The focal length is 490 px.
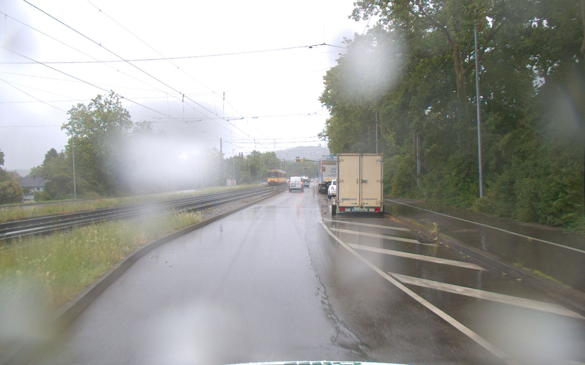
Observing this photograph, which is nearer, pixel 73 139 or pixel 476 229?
pixel 476 229

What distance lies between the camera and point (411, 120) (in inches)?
1255

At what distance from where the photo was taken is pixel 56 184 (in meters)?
58.2

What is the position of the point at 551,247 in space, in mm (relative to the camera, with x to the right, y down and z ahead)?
(6172, 1570, 11952)

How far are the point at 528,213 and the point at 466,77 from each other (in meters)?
16.6

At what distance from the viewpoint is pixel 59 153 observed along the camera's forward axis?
65.3 m

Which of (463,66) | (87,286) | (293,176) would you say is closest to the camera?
(87,286)

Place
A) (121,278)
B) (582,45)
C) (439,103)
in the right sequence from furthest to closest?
(439,103), (582,45), (121,278)

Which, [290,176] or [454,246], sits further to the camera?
[290,176]

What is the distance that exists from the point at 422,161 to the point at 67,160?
167 feet

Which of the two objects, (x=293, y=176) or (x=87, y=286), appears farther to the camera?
(x=293, y=176)

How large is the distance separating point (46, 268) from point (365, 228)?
15371 millimetres

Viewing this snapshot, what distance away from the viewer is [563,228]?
1193 centimetres

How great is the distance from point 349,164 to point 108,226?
11600 mm

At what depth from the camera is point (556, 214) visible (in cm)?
1269

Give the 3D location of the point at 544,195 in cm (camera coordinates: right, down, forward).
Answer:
(681, 43, 1352)

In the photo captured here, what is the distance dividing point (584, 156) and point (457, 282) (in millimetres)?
6687

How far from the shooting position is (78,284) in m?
6.13

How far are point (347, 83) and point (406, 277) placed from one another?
150 ft

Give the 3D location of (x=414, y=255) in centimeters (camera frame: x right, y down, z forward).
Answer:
(241, 148, 1014)

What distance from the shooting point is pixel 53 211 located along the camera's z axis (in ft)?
73.1

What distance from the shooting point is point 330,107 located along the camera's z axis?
71.2 meters

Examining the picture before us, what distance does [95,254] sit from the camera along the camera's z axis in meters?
8.08
